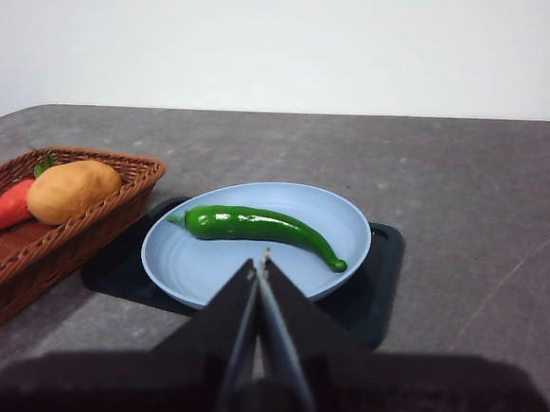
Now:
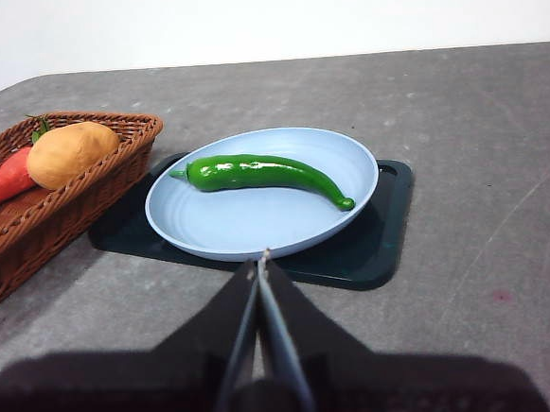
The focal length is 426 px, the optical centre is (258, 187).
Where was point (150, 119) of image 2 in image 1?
[154, 163]
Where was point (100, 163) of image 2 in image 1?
[102, 204]
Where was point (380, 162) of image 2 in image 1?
[372, 225]
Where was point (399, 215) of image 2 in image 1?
[388, 281]
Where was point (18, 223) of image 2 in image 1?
[15, 259]
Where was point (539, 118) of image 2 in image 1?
[525, 195]
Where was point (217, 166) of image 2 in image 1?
[215, 216]
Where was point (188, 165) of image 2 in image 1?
[187, 212]
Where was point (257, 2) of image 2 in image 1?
[264, 57]
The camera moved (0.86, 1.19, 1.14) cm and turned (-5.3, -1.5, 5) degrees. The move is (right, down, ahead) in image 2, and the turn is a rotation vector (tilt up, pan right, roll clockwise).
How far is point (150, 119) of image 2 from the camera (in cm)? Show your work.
Match in image 1: (154, 163)
Lens distortion: small
Without the rotation = (154, 163) rotated by (5.3, 1.5, -5) degrees = (161, 132)
Disparity in y = 132 - 119 = 13 px
Pixels from centre = 132 - 187 = -55 px
Depth = (focal length · move down - pixels from centre · move ahead) / disparity = (426 · 1.19 - (-55) · 1.14) / 13 = (506.94 - (-62.7)) / 13 = 569.64 / 13 = 43.8 cm
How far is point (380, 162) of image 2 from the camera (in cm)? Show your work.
Match in image 1: (372, 225)
Lens distortion: small
Without the rotation = (372, 225) rotated by (5.3, 1.5, -5) degrees = (385, 175)
Disparity in y = 175 - 162 = 13 px
Pixels from centre = 175 - 187 = -12 px
Depth = (focal length · move down - pixels from centre · move ahead) / disparity = (426 · 1.19 - (-12) · 1.14) / 13 = (506.94 - (-13.68)) / 13 = 520.62 / 13 = 40.0 cm
